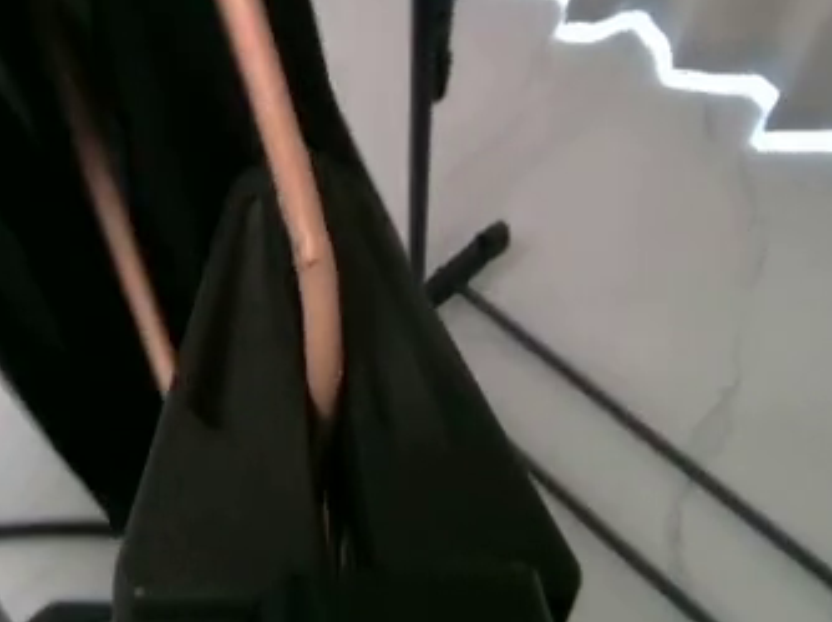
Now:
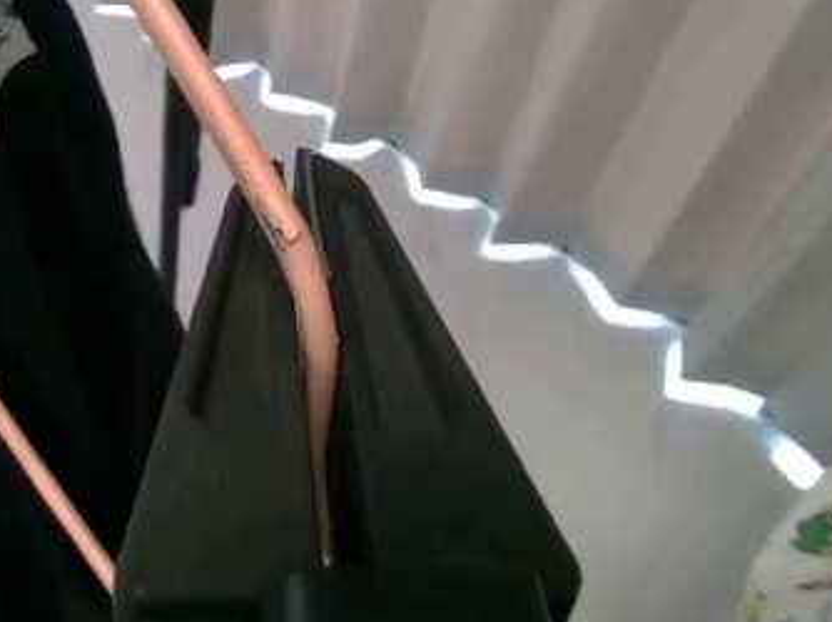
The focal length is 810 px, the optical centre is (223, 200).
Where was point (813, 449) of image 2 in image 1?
out of view
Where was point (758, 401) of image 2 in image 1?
out of view
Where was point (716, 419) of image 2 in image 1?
out of view
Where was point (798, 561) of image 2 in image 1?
out of view
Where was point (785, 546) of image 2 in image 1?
out of view
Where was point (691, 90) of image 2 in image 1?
out of view
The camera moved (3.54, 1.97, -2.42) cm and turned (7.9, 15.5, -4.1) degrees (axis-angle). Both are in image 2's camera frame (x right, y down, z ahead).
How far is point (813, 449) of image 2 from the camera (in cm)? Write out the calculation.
Same point in image 1: out of view, so can't triangulate
Depth by eye ≈ 125.3 cm
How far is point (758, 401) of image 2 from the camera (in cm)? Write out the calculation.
Same point in image 1: out of view, so can't triangulate
Depth by eye ≈ 130.8 cm
